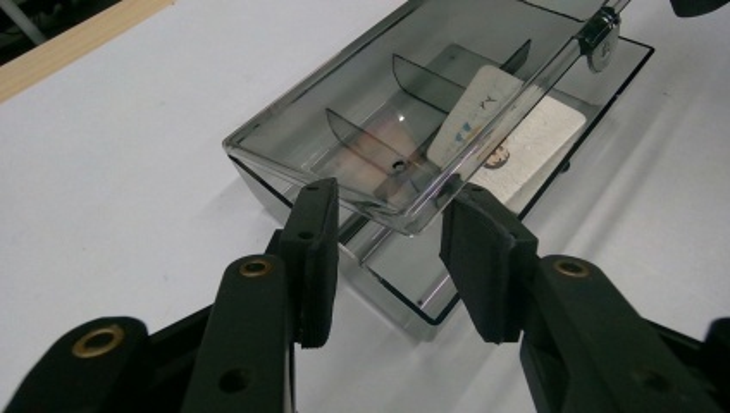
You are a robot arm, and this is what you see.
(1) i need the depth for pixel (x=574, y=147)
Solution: 15.7 cm
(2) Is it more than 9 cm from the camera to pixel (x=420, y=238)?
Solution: Yes
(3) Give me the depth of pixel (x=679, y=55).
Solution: 24.4 cm
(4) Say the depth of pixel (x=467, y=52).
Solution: 26.4 cm
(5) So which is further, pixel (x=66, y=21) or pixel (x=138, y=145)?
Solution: Pixel (x=66, y=21)
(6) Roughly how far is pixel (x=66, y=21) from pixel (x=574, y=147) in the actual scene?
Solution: 198.3 cm
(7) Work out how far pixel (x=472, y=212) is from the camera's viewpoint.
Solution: 9.1 cm
